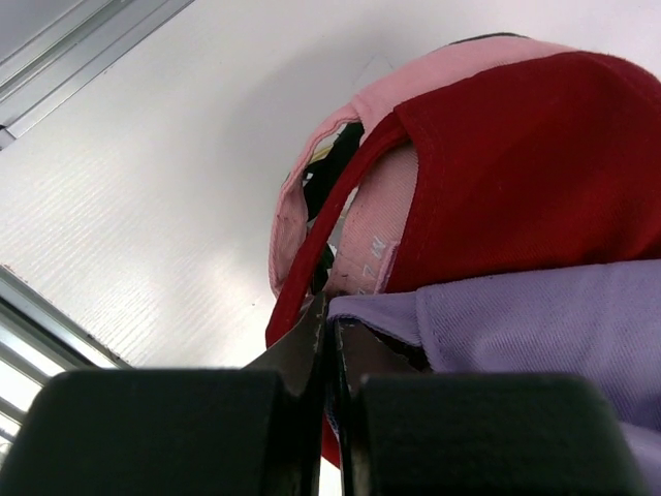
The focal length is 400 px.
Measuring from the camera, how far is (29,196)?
0.882ft

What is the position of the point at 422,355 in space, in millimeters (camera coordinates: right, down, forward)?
(29, 34, 126)

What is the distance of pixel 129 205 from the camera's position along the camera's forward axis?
0.290m

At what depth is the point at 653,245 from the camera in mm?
141

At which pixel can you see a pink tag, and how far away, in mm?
(363, 271), 150 mm

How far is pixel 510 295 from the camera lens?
12.9cm

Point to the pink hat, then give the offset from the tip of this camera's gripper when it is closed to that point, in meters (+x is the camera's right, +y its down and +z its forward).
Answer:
(453, 73), offset (0.054, -0.090, 0.018)

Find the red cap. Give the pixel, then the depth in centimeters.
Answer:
(516,176), 14.7 centimeters

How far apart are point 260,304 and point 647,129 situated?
0.892ft

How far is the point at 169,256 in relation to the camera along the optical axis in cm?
30.5

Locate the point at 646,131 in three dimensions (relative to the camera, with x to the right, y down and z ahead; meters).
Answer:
(0.117, -0.043, 0.147)

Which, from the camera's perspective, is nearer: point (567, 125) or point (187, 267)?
point (567, 125)

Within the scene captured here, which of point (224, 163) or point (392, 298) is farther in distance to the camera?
point (224, 163)

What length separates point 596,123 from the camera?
15.2cm

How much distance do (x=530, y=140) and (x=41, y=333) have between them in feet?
1.119

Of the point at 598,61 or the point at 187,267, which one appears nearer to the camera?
the point at 598,61

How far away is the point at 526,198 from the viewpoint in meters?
0.147

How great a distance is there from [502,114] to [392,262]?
70 mm

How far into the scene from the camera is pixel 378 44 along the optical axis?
1.074ft

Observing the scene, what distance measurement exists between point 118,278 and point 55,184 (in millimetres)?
76
